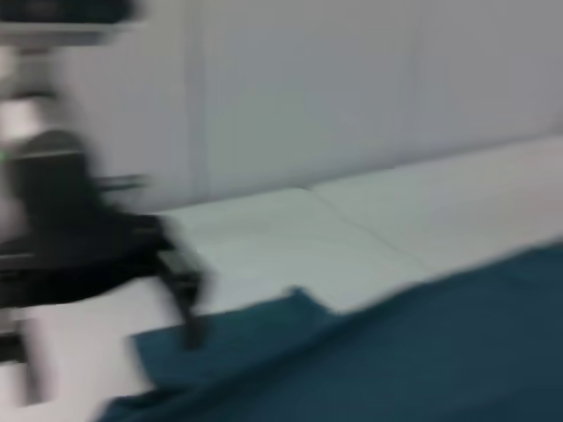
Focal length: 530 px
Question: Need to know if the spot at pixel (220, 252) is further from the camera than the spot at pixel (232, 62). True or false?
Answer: False.

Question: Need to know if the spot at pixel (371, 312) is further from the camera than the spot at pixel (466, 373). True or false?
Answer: True.

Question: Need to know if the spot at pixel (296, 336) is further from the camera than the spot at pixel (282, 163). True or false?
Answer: False.

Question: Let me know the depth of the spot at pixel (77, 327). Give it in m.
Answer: Around 0.541 metres.

